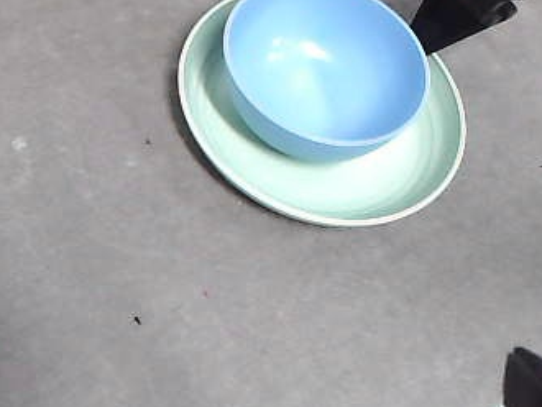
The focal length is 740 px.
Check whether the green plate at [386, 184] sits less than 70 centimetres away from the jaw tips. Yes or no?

yes

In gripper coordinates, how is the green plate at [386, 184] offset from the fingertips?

right by 10.3 centimetres, down by 9.8 centimetres, forward by 36.6 centimetres

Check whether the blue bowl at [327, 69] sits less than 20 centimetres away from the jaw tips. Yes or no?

no

